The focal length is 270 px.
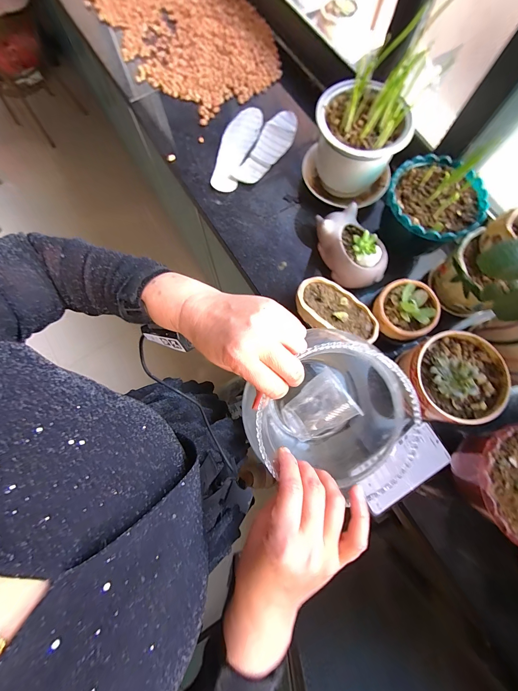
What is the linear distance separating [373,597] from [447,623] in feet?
0.600

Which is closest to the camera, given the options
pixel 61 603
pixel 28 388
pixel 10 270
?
pixel 61 603

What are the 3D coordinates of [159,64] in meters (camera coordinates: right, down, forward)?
(-0.229, -0.645, 0.628)

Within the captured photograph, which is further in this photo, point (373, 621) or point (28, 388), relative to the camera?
point (373, 621)

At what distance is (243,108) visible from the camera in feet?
1.991

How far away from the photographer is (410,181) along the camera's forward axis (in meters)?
0.442

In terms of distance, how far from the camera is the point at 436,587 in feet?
2.147

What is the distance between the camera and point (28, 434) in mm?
177

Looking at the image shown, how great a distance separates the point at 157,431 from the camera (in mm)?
246

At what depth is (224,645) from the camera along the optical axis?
0.232m

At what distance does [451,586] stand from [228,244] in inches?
36.28

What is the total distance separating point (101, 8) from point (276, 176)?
0.630 m

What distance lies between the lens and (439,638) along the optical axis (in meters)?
0.549

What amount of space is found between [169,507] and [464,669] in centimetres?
67.2

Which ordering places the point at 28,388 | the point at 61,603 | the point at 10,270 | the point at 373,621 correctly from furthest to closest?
the point at 373,621 → the point at 10,270 → the point at 28,388 → the point at 61,603

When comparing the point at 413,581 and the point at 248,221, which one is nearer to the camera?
the point at 248,221

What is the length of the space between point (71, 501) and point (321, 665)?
785 millimetres

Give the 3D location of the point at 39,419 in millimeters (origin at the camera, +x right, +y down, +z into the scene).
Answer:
(-149, 50, 186)

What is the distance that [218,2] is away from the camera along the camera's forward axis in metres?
0.665

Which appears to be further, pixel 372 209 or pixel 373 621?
pixel 373 621

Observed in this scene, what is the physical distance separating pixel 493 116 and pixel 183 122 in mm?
567

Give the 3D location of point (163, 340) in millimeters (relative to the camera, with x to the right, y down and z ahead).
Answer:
(-112, -6, 318)

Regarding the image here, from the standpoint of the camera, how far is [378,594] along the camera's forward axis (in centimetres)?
70.8
